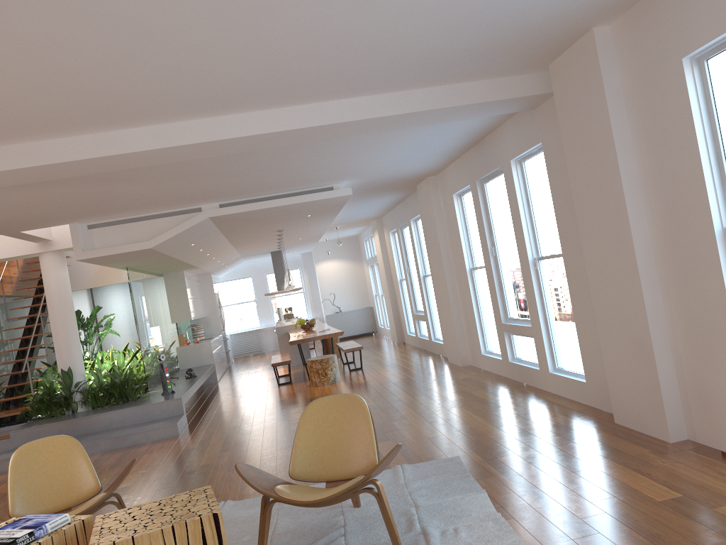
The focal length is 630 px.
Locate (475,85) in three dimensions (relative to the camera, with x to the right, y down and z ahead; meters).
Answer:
(0.88, -1.47, 4.93)

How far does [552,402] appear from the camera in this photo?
19.1 feet

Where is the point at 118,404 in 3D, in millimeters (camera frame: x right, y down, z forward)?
(-3418, 1840, 8799)

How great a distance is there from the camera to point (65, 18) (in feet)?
9.25

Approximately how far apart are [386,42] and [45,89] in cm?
199

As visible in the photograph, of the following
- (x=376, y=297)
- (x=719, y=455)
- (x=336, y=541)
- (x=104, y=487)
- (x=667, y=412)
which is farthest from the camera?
(x=376, y=297)

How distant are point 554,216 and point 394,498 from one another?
3038 mm

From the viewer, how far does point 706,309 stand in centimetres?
375

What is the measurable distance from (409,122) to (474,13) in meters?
1.60

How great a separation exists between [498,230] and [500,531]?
4.31 metres

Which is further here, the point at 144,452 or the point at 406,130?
the point at 144,452

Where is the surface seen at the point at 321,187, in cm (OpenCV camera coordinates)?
(-53, -108, 803)

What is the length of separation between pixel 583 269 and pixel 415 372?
14.0ft

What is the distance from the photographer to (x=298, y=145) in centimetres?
559

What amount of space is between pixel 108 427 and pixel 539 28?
22.3ft

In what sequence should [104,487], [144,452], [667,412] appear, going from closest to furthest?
[667,412]
[104,487]
[144,452]

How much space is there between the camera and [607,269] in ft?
14.9

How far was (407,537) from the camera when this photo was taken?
3375mm

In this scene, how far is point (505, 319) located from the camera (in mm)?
7275

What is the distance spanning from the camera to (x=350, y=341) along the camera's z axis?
11.5 metres

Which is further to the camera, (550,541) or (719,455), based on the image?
(719,455)

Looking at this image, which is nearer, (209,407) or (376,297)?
(209,407)

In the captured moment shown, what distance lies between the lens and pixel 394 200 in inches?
427
